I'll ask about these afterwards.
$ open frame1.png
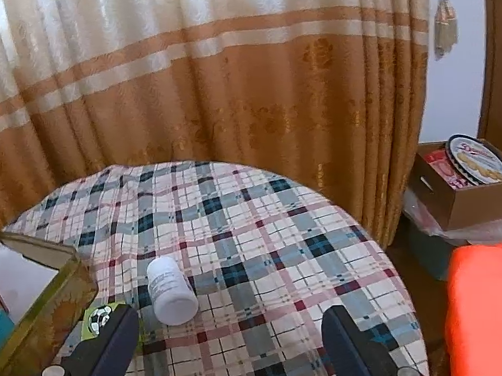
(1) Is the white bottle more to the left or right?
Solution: Left.
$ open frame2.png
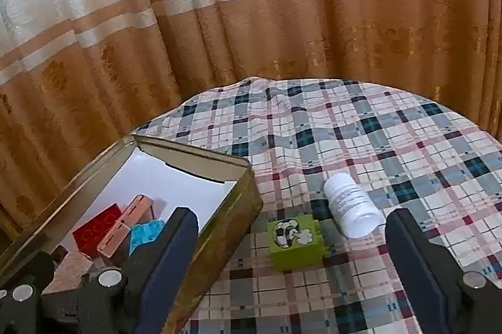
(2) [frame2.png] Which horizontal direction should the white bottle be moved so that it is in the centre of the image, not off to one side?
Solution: Left.
